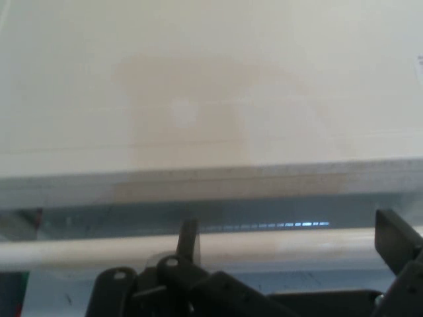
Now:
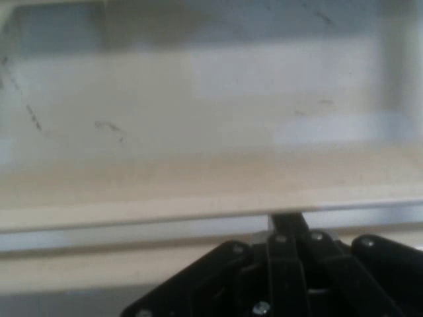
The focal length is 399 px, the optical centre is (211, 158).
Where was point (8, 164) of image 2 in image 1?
out of view
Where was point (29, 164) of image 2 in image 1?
out of view
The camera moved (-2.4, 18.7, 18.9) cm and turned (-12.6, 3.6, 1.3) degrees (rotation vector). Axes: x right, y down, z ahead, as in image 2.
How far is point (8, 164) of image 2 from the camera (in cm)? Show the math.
Same point in image 1: out of view, so can't triangulate
Depth by eye ~ 33.0 cm
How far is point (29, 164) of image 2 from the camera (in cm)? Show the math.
Same point in image 1: out of view, so can't triangulate
Depth by eye ~ 32.9 cm
